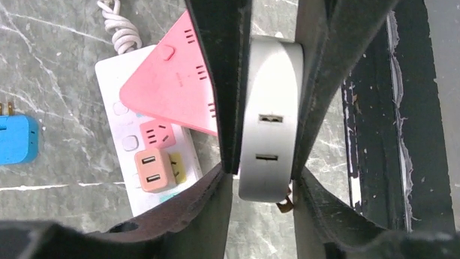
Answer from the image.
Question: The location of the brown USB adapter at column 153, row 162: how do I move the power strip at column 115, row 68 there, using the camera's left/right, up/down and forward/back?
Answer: 6.4 centimetres right, then 10.0 centimetres down, then 5.6 centimetres back.

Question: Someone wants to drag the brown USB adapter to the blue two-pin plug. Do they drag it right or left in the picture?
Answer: Left.

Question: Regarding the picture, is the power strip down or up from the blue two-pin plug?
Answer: Up.

